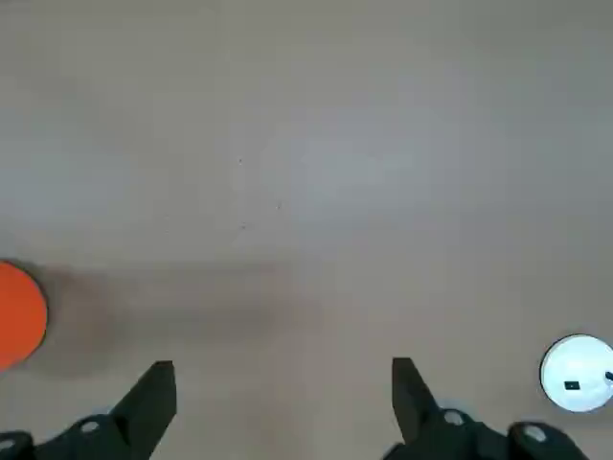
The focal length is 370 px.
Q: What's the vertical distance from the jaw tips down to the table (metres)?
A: 0.478 m
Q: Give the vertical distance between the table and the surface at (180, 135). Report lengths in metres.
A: 0.000 m
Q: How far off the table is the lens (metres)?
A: 0.630 m
